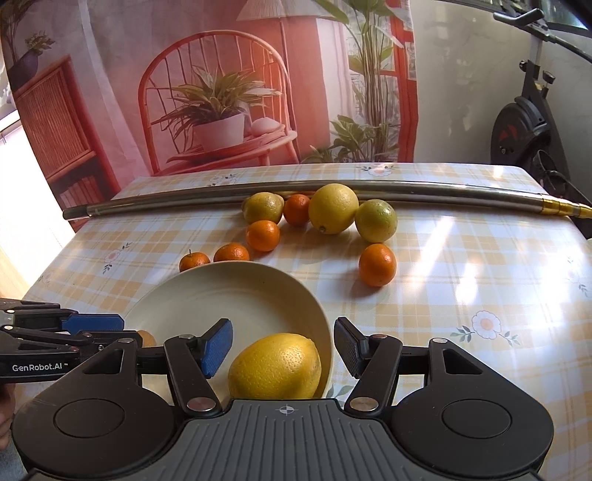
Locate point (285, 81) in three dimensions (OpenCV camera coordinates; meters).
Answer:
(0.003, -0.487, 0.644)

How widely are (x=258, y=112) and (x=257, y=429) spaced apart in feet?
2.50

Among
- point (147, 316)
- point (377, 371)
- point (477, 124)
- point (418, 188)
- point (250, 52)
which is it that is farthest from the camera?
point (477, 124)

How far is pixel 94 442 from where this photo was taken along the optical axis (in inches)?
1.45

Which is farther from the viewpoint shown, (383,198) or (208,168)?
(208,168)

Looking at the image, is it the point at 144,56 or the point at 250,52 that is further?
the point at 250,52

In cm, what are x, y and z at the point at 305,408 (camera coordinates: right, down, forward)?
(0.5, 3.4, 5.7)

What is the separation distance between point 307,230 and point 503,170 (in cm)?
41.8

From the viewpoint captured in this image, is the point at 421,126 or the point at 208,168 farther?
the point at 421,126

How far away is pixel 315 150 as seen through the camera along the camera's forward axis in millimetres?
820

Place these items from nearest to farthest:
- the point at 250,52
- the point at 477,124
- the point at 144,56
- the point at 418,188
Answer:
the point at 418,188 → the point at 144,56 → the point at 250,52 → the point at 477,124

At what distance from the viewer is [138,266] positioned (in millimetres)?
335

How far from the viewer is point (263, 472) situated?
1.51 inches

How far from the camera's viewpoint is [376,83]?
2.362 ft

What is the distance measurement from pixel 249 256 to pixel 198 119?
52.8 cm

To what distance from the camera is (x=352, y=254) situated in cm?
28.8

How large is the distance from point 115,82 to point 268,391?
0.73 m

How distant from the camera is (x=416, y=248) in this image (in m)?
0.28

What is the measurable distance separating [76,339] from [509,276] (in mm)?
385

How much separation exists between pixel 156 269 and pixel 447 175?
46.2 cm

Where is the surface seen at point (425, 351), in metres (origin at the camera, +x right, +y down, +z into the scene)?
(0.050, 0.033, 0.085)

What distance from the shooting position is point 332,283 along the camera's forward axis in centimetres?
26.3

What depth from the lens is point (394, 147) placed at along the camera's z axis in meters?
0.89
